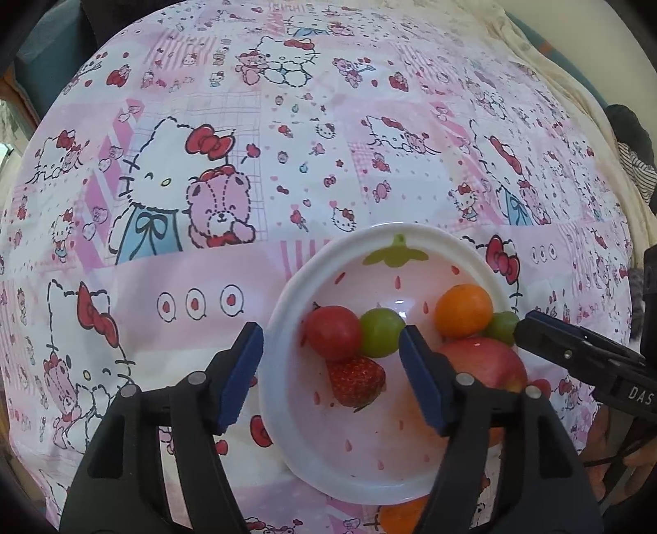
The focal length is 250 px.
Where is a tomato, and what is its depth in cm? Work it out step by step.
Location: (333, 332)
Edges: (331, 305), (331, 362)
Span in pixels = 362 - 305 = 57 px
Real span ~ 3.2 cm
Depth = focal length * real span / span in pixels = 250 * 3.2 / 57 = 14.0 cm
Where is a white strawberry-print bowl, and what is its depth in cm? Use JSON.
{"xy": [280, 329], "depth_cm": 13.3}
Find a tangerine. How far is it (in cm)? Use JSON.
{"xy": [463, 311], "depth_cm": 14.6}
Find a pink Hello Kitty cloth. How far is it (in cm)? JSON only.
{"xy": [204, 287], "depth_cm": 13.6}
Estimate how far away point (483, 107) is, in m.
0.263
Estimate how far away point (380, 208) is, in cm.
17.8
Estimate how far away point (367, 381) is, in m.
0.130
